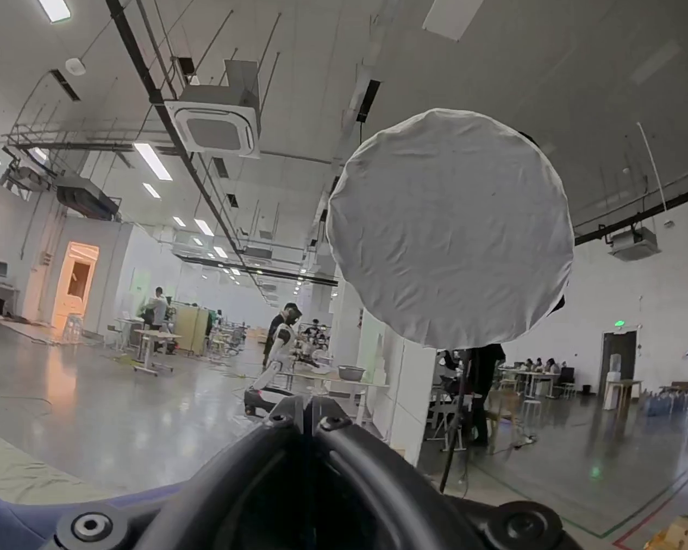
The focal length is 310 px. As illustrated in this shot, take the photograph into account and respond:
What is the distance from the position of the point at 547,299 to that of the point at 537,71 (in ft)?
13.934

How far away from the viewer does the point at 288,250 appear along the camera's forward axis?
309.51 inches

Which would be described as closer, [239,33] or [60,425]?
[60,425]

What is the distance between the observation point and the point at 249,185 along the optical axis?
7.777 m

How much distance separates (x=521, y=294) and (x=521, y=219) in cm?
23.1

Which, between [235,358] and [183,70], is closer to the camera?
[183,70]

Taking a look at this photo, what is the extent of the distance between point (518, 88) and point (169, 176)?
578.0 cm

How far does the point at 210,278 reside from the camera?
273.18 inches

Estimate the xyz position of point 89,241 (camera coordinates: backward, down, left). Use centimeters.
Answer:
(-561.7, -77.8, 602.8)

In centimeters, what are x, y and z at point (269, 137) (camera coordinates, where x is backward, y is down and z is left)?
(-580.6, -285.2, 148.1)

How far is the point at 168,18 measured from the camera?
9.391 ft

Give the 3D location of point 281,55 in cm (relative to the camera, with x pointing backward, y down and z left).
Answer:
(-379.0, -330.7, 84.9)

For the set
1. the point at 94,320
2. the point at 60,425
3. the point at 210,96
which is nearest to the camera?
the point at 60,425

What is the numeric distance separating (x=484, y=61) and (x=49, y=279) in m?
9.608

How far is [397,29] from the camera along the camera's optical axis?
3.080m

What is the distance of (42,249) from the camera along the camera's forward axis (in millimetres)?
4840

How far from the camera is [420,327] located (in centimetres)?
108.4

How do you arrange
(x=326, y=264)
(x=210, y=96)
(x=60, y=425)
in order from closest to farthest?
(x=60, y=425) → (x=210, y=96) → (x=326, y=264)

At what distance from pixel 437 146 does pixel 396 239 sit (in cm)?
32.2

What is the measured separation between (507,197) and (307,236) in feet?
24.688

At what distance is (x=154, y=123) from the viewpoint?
201.83 inches

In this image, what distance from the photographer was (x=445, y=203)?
2.809 ft

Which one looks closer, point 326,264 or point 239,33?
point 239,33
